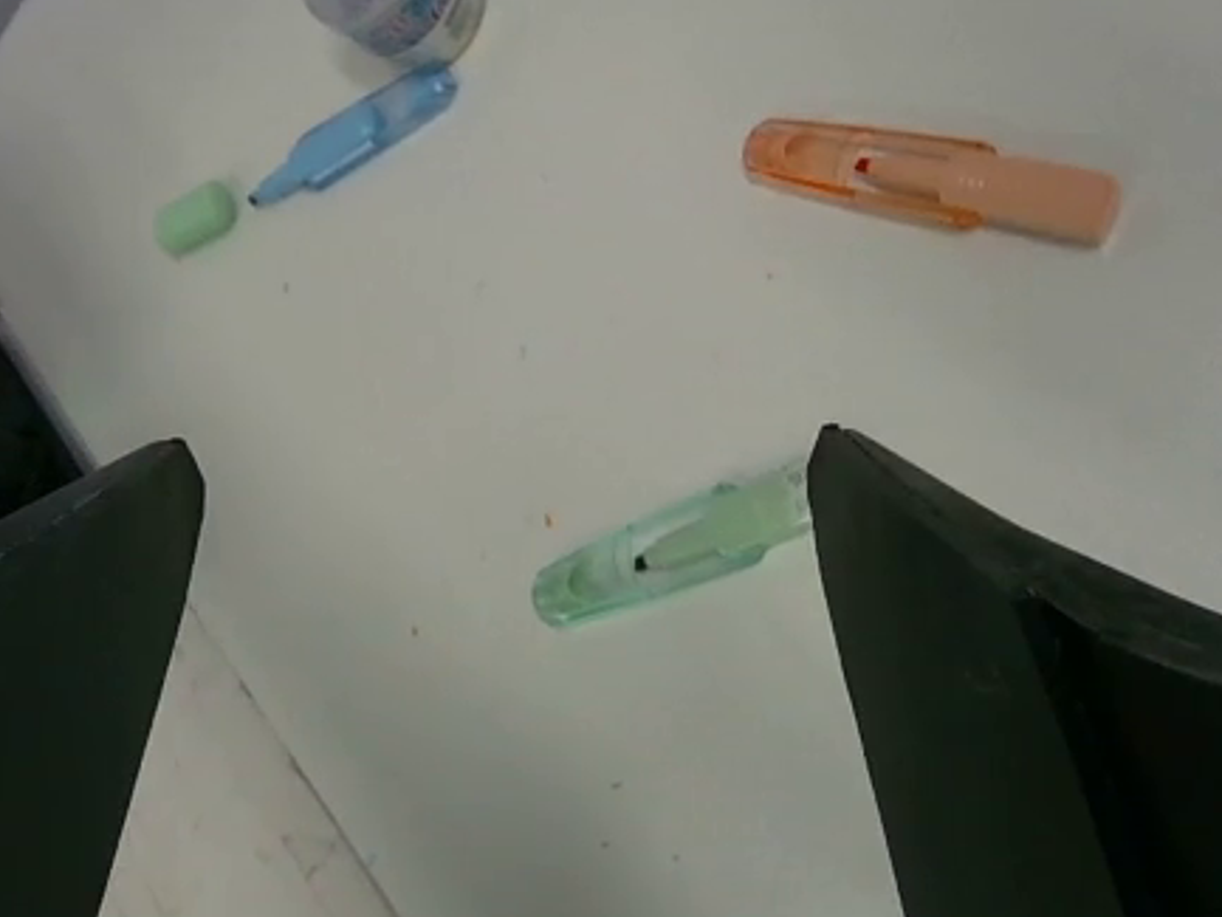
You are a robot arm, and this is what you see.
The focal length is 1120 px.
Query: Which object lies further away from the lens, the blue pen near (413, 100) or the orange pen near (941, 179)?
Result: the blue pen
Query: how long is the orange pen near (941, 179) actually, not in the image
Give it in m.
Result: about 0.120 m
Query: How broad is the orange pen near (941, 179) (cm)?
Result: about 2.6 cm
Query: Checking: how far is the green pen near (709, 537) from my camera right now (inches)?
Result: about 14.3 in
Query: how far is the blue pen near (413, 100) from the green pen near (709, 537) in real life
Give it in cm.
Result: about 22.7 cm
